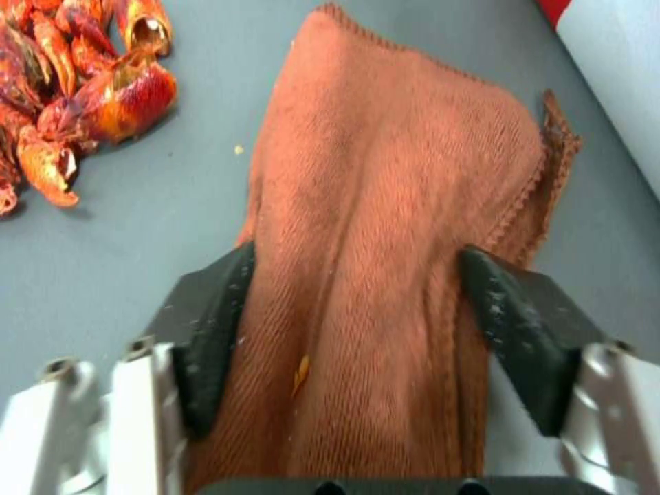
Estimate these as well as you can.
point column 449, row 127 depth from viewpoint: 5 inches
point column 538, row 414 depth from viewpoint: 3 inches
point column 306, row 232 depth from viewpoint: 4 inches
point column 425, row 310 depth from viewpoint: 4 inches
